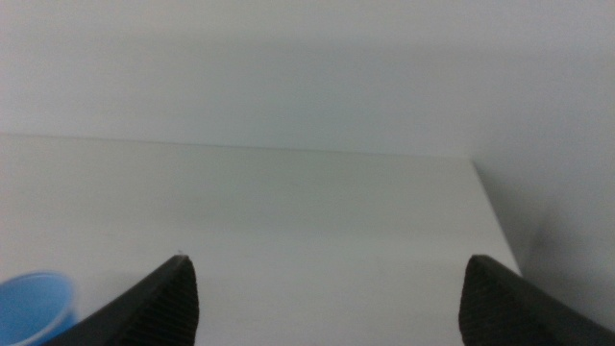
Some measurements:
- gripper-frame offset to the cup at (35, 308)? A rough figure will do. Spell it out.
- twenty-two centimetres to the left, fifteen centimetres down, eighteen centimetres forward
